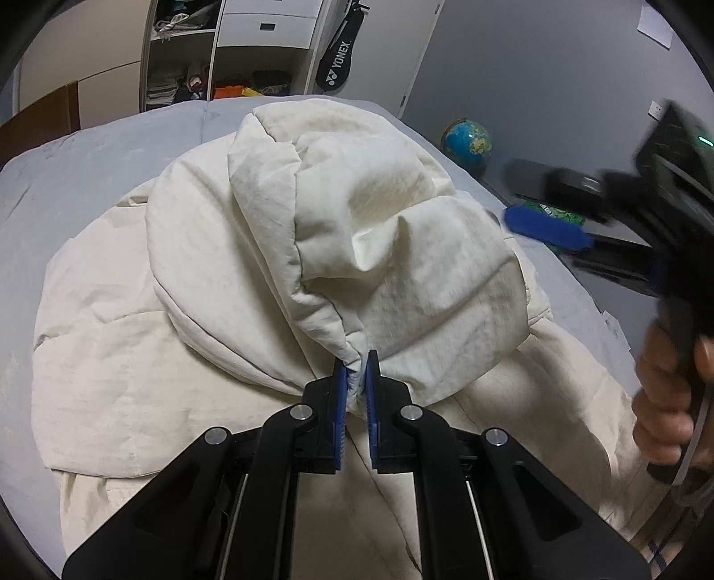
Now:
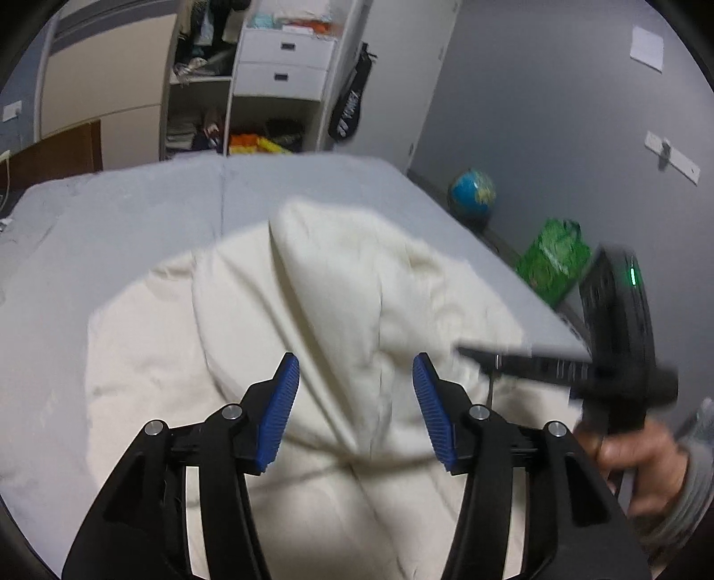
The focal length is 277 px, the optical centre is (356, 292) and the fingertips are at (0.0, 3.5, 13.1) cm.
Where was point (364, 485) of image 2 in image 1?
[359, 446]
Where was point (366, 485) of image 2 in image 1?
[361, 445]
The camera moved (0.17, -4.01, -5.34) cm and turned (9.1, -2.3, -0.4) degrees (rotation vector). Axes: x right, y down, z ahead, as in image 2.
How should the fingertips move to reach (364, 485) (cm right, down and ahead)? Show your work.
In image 1: (359, 446)
Lens distortion: too large to triangulate
Estimated depth ~ 19.5 cm
Right of the camera ~ 0.7 cm
Down from the camera ~ 16.6 cm
Offset = (right, down, depth) - fingertips = (0.7, 16.6, 19.5) - (0.0, 3.5, 13.1) = (0.7, 13.1, 6.4) cm
Would the fingertips close on that exact spot? no
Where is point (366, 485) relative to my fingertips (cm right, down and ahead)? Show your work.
In image 1: (361, 445)
Lens distortion: too large to triangulate
Estimated depth ~ 19.6 cm
Right of the camera ~ 0.9 cm
Down from the camera ~ 16.6 cm
Offset = (right, down, depth) - fingertips = (0.9, 16.6, 19.6) - (0.0, 3.5, 13.1) = (0.9, 13.1, 6.5) cm
Would the fingertips close on that exact spot? no
